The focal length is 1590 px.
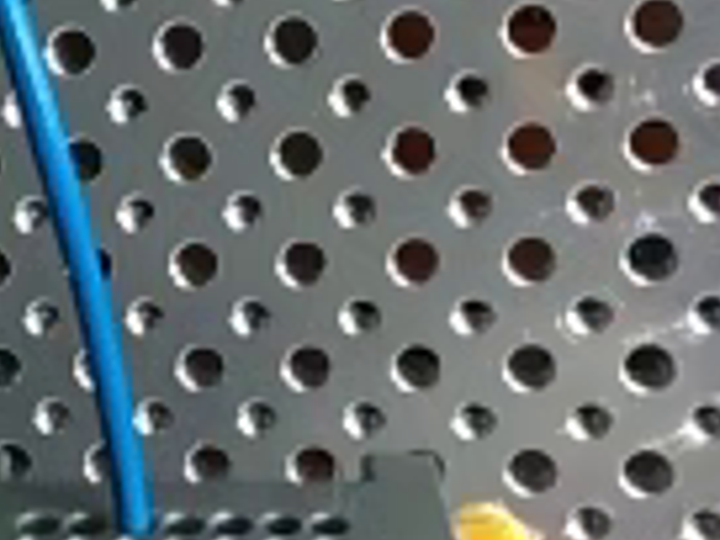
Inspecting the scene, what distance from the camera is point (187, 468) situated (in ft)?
0.998

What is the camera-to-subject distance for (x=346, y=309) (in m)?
0.294

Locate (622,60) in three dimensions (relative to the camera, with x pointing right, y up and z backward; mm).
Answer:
(43, 35, -276)

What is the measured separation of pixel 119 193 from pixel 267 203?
0.090 feet

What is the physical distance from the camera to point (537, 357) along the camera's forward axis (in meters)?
0.296

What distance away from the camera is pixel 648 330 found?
28.9 centimetres

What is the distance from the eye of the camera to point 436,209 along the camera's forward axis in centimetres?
28.6

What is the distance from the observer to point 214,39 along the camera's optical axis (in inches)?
11.06

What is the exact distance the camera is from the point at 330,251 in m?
0.290

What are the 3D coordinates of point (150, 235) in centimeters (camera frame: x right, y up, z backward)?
(-3.8, 0.6, -29.2)

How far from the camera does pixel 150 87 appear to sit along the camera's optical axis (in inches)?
11.19

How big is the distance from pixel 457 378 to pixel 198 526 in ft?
0.586

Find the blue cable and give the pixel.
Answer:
(45, 103)

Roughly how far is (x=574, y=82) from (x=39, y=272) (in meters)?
0.103

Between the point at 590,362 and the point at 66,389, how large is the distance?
0.320ft
